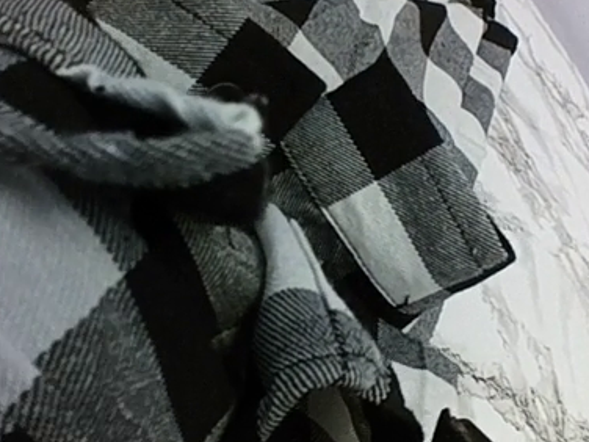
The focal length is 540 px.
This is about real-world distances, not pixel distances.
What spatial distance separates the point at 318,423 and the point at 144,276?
0.180 ft

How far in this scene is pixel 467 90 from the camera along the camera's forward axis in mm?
286

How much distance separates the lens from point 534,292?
0.993 feet

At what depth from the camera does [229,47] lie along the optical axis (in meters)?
0.136

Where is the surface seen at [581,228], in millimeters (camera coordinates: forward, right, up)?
(375, 220, -8)

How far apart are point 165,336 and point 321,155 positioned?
95mm

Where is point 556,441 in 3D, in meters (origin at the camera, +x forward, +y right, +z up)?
(0.283, 0.160, -0.133)

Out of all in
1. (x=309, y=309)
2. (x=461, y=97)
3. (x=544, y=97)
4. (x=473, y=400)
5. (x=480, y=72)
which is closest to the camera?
(x=309, y=309)

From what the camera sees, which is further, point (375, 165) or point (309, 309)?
point (375, 165)

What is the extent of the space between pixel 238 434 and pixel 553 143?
369mm

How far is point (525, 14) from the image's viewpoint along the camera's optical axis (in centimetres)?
43.6

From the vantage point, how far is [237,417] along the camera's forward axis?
0.097 meters

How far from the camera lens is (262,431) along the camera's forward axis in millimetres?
97

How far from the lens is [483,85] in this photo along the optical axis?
0.984ft

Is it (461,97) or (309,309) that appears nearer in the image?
(309,309)

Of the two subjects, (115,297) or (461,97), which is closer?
(115,297)

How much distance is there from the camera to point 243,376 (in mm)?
100

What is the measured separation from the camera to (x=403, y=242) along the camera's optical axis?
0.518 ft

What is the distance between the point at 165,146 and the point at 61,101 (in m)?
0.018

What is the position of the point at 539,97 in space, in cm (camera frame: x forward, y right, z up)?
(39.1, 19.6, 9.4)

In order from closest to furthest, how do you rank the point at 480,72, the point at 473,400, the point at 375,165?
the point at 375,165 → the point at 473,400 → the point at 480,72

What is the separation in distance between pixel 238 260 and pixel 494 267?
0.260 feet

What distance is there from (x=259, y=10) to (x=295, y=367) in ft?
0.436
